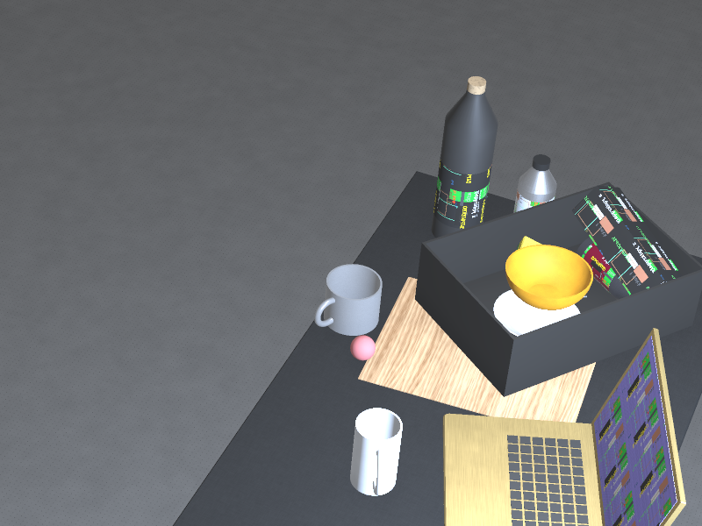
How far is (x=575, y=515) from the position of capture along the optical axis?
2.487 metres

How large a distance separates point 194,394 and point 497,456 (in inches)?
57.43

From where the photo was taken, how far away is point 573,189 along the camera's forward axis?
4.613 m

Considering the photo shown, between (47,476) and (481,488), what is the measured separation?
144.4 cm

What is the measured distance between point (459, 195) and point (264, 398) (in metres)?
0.516

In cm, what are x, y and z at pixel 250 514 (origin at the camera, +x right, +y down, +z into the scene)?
(-14.3, 35.9, 246.1)

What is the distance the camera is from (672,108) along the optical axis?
194.94 inches

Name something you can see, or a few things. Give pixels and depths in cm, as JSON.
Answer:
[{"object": "box", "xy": [624, 239], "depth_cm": 278.6}, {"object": "bottle", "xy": [465, 161], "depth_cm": 285.3}]

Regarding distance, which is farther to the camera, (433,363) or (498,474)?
(433,363)

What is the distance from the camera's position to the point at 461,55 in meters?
5.090

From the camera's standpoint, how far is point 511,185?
460.9 cm

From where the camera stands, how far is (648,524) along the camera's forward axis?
2319mm

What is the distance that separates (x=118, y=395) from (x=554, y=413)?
1.485m

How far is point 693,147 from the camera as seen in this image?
4.805 meters

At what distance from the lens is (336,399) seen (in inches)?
104.52

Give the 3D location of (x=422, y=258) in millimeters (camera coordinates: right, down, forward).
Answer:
(116, -8, 2786)

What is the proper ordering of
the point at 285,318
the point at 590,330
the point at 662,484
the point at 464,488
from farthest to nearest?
the point at 285,318
the point at 590,330
the point at 464,488
the point at 662,484

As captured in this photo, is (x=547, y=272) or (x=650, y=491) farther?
(x=547, y=272)
